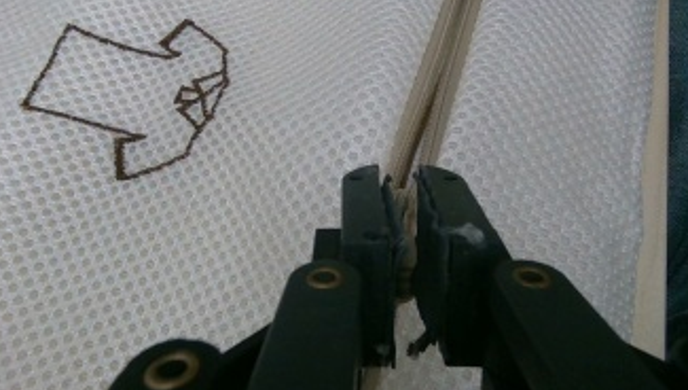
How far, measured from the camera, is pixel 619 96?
0.494ft

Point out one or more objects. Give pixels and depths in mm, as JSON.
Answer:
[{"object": "zipper", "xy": [447, 54], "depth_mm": 154}, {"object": "drawing", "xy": [132, 98], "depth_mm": 157}]

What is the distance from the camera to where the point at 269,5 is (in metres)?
0.172

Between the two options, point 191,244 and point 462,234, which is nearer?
point 462,234

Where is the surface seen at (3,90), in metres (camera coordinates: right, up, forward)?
(-0.116, 0.036, 0.159)

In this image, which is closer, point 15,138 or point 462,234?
point 462,234

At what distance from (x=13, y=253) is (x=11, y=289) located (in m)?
0.011

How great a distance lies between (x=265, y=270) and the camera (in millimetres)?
121

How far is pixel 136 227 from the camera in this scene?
0.144 meters

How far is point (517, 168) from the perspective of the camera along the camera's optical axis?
0.455 ft

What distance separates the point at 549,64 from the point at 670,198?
0.365 ft

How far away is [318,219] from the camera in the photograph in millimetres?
123

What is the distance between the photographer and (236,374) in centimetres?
6.5

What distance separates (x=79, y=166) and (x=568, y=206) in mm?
155

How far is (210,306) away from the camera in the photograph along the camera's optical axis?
0.426ft

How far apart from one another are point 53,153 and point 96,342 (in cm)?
6.2

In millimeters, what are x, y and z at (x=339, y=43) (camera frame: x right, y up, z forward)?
(-1, 55, 163)
